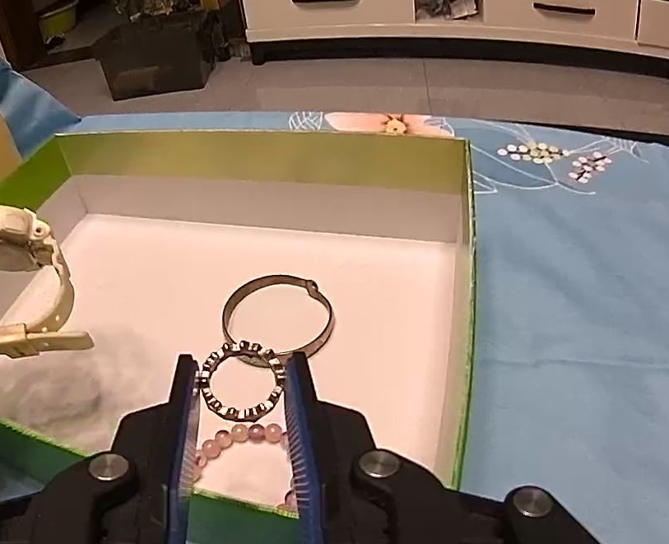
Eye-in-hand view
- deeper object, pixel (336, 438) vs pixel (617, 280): Pixel (617, 280).
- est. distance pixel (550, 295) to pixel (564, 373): 5.4 cm.
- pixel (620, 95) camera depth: 146.8 cm.
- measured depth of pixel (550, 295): 27.2 cm.
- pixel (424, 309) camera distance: 26.9 cm.
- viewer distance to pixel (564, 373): 23.4 cm.
